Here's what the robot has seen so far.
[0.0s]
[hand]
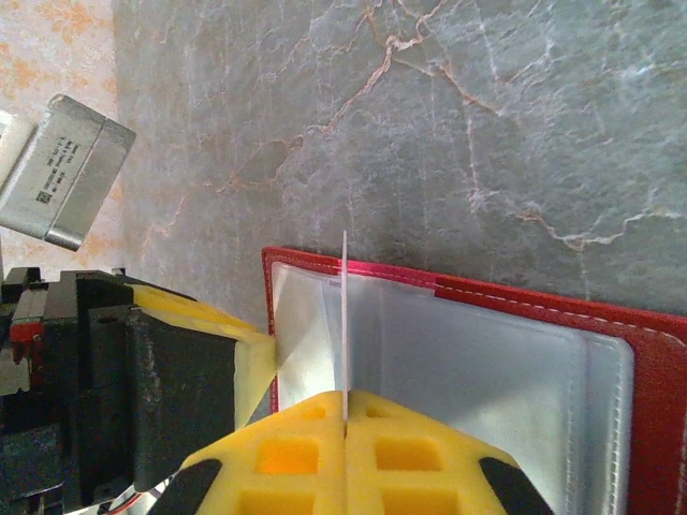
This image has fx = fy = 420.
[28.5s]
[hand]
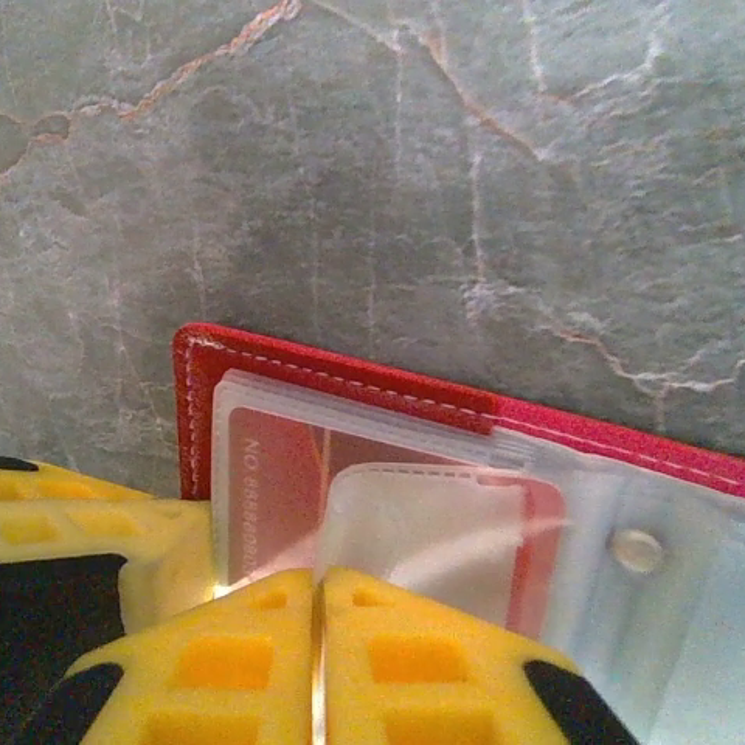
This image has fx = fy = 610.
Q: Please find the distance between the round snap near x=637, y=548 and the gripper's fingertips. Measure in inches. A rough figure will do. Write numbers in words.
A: two inches
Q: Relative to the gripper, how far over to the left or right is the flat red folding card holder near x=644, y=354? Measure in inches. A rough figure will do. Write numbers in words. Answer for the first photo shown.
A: right: two inches
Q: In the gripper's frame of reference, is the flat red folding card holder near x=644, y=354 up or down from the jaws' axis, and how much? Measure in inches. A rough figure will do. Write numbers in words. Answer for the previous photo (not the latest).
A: up: one inch
